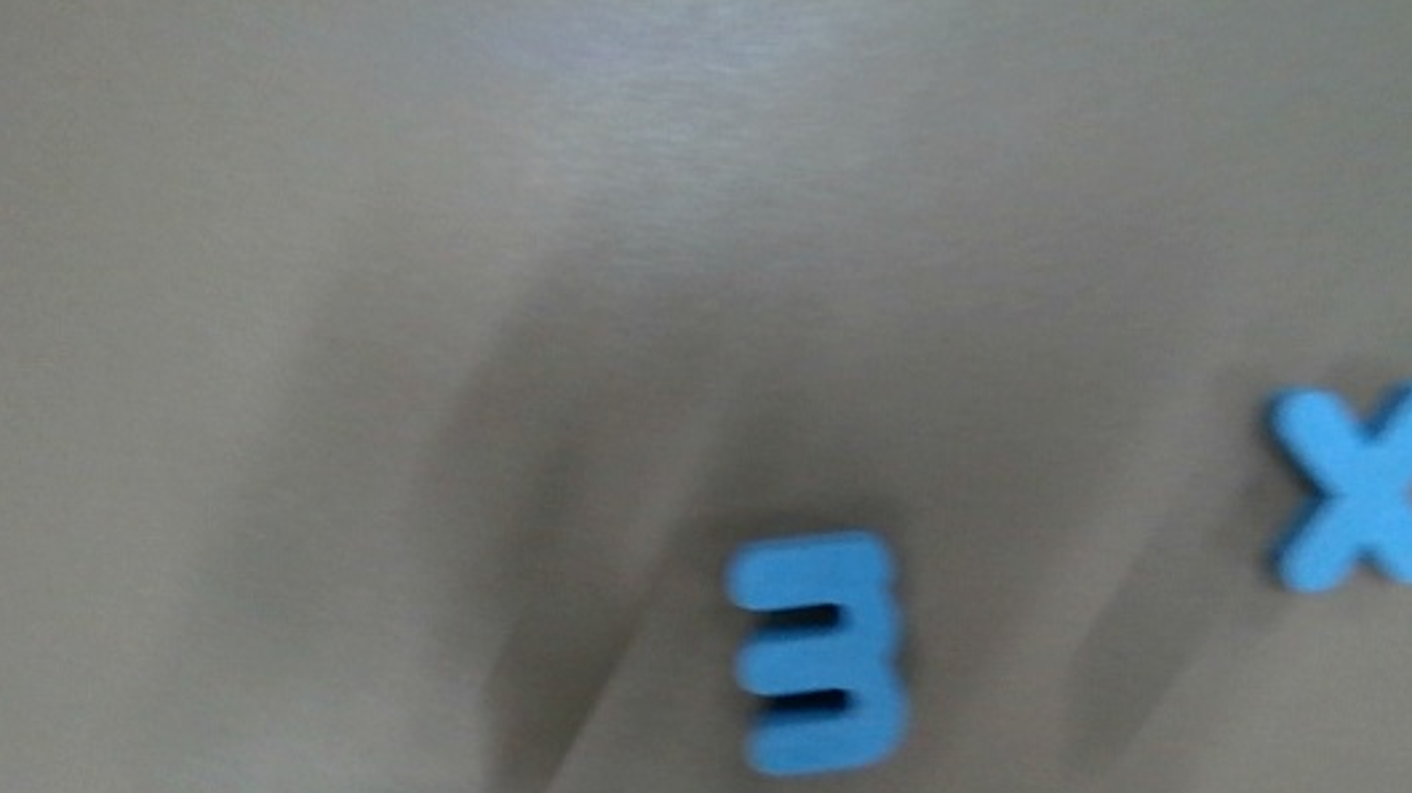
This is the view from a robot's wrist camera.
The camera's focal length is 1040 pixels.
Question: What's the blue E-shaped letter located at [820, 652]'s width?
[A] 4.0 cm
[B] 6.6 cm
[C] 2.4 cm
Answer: [C] 2.4 cm

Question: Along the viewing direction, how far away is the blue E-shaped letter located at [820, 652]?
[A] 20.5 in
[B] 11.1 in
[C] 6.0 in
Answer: [C] 6.0 in

